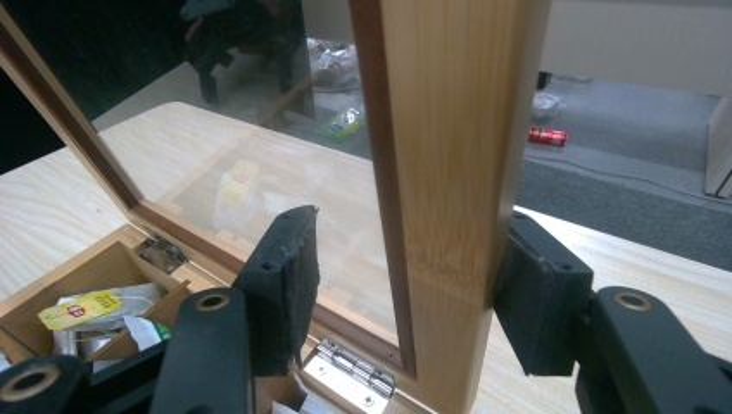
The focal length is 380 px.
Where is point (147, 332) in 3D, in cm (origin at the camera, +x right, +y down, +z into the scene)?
(-10.1, 5.8, 17.2)

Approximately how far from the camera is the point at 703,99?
167.5 centimetres

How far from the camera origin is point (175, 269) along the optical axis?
20.7 centimetres

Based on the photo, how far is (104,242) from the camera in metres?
0.227

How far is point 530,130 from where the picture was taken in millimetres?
1546

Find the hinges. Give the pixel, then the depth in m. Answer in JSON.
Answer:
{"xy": [351, 366], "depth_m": 0.155}

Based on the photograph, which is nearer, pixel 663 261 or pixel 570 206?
pixel 663 261

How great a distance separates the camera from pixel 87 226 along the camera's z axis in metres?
0.357

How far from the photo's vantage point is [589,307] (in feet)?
0.226

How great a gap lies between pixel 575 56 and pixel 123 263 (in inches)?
55.66

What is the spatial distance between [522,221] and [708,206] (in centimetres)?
151.9

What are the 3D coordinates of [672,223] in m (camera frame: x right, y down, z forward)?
(0.941, 0.050, 1.142)

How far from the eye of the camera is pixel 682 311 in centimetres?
24.3

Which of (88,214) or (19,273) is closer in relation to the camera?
(19,273)

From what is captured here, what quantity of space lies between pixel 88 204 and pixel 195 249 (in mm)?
271

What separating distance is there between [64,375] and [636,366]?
3.17 inches

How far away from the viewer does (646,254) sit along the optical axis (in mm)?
280

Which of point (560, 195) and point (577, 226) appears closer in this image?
point (577, 226)
